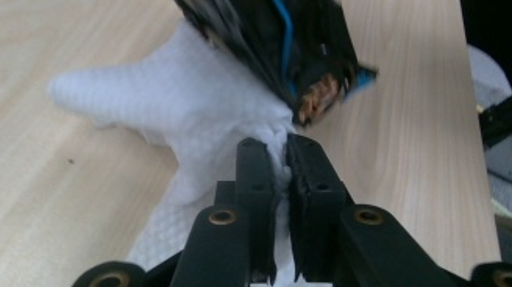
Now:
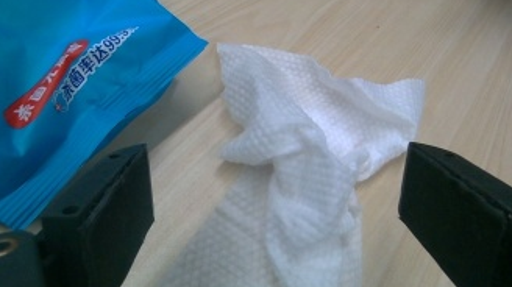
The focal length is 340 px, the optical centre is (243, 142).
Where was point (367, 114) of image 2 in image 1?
out of view
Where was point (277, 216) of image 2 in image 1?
out of view
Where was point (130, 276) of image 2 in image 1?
out of view
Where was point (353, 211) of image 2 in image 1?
out of view
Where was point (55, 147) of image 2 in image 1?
out of view
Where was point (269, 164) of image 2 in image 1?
out of view
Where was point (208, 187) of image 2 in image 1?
out of view
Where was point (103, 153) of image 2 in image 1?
out of view
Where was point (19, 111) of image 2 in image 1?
out of view
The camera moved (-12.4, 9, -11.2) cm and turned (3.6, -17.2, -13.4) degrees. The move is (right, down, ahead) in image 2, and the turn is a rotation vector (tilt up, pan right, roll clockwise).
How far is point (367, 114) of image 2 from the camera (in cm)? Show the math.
Same point in image 1: out of view, so can't triangulate
Depth by eye ≈ 18.2 cm
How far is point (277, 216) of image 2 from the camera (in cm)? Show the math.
Same point in image 1: out of view, so can't triangulate
Depth by eye ≈ 14.2 cm
